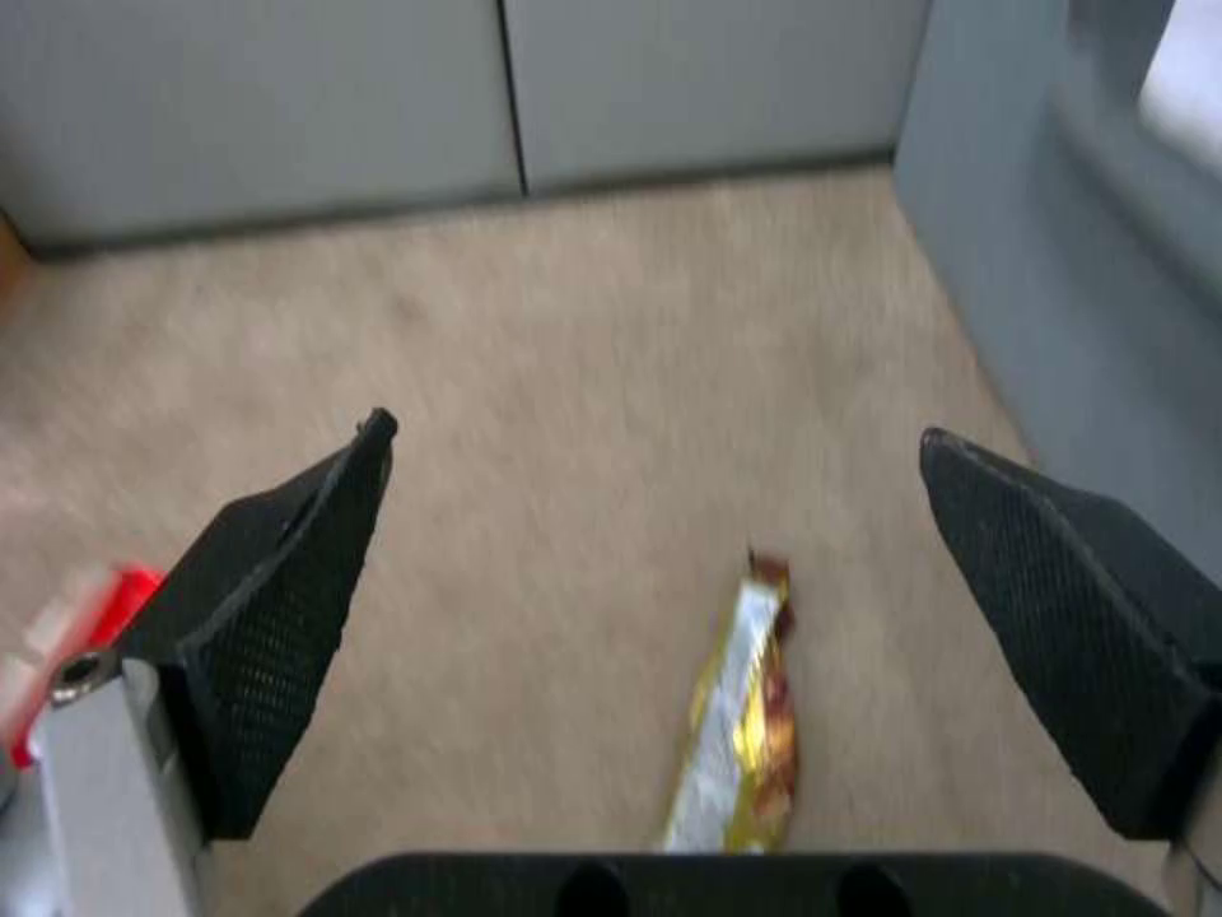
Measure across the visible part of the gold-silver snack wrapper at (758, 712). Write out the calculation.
Real size ≈ 5.9 cm
Edges: (693, 698), (795, 721)
Size in pixels = sqrt((795 - 693)^2 + (721 - 698)^2) = 105 px
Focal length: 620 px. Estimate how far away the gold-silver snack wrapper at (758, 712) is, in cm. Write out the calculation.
Depth = focal length * real size / size in pixels = 620 * 5.9 / 105 = 34.8 cm
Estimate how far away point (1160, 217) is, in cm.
29.8
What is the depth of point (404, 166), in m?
0.654
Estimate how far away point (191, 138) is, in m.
0.621
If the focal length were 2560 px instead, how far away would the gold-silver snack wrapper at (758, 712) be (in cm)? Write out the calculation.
Depth = focal length * real size / size in pixels = 2560 * 5.9 / 105 = 143.8 cm
